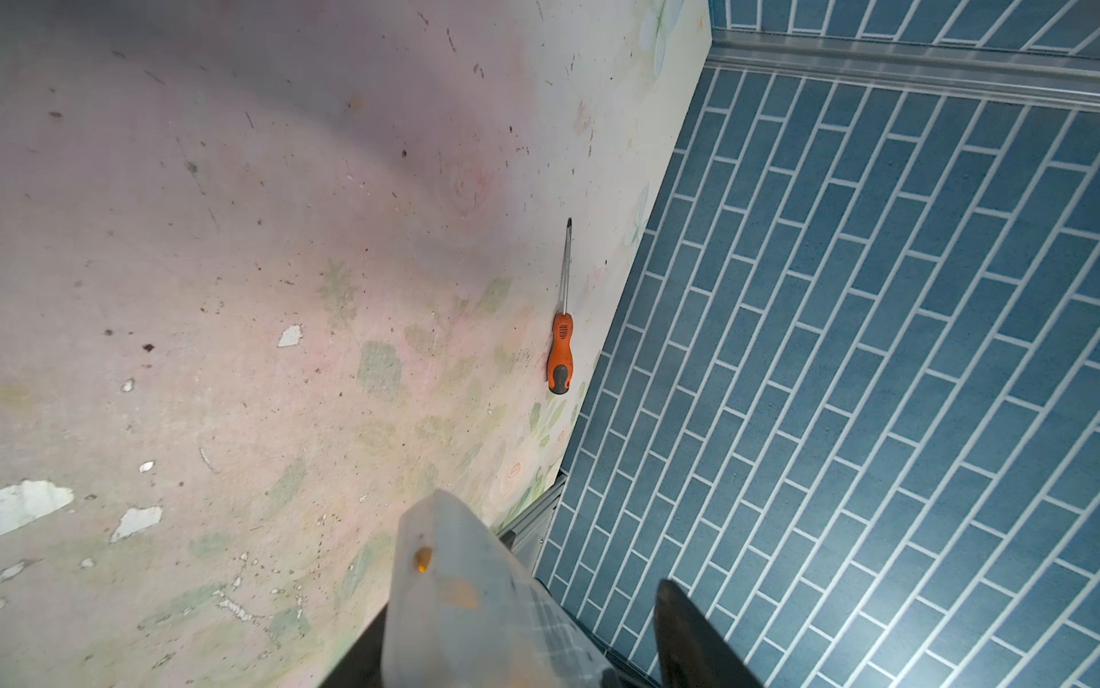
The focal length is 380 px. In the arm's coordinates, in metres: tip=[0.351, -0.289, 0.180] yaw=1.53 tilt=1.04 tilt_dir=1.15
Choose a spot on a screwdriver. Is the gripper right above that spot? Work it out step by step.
Screwdriver: pixel (559, 362)
Spot straight below the gripper: (181, 345)
Error right in the picture ≈ 0.282 m
Error up in the picture ≈ -0.222 m
Picture right, in the arm's axes = (cos(yaw), sin(yaw)) = (cos(1.53), sin(1.53)) = (0.041, 0.999)
Picture up, in the arm's axes = (-sin(yaw), cos(yaw)) = (-0.999, 0.041)
Move = error right × picture right + error up × picture up = 0.282 × (0.041, 0.999) + (-0.222) × (-0.999, 0.041) = (0.233, 0.273) m
Goal = tip + move = (0.351, -0.289) + (0.233, 0.273) = (0.584, -0.016) m
Length of the move = √(0.233² + 0.273²) = 0.359 m
Lined up (within 0.02 m)? 0.359 ≥ 0.02, so no
